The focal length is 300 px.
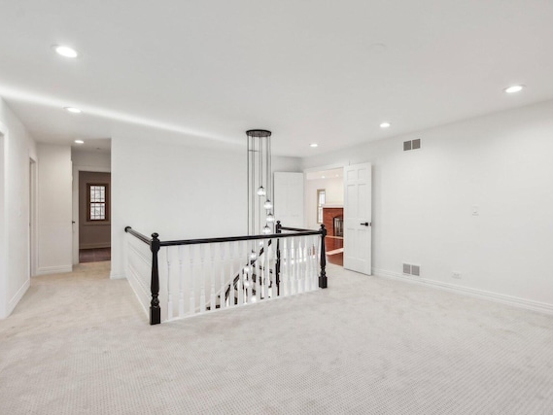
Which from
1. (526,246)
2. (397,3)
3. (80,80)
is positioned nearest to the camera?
(397,3)

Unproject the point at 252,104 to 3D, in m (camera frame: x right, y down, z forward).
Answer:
(-0.28, -1.21, 3.54)

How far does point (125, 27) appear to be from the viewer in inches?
79.8

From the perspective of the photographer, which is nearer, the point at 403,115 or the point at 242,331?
the point at 242,331

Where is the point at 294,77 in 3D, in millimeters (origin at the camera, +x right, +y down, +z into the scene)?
(175, -1211, 2777)

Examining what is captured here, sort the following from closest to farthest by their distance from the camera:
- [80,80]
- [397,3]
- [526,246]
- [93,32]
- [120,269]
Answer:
[397,3], [93,32], [80,80], [526,246], [120,269]

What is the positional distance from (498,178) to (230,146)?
4.43 metres

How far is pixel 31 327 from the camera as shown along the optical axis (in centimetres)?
306

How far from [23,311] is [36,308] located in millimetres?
119

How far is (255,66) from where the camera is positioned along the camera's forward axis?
2577 mm

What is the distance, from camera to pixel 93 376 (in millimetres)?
2154

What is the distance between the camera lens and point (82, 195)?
878 centimetres

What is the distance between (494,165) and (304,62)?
2.94 m

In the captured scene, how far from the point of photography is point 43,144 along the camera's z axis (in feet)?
18.5

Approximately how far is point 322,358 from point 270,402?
26.3 inches

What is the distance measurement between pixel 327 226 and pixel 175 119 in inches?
332

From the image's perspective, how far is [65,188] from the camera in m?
5.78

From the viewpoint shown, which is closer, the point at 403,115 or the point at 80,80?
the point at 80,80

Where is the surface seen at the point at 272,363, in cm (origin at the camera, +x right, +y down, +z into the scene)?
(-3, 121, 233)

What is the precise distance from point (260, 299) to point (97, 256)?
18.5 ft

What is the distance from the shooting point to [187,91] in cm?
317

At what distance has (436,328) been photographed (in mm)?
2952

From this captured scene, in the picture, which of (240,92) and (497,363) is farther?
(240,92)
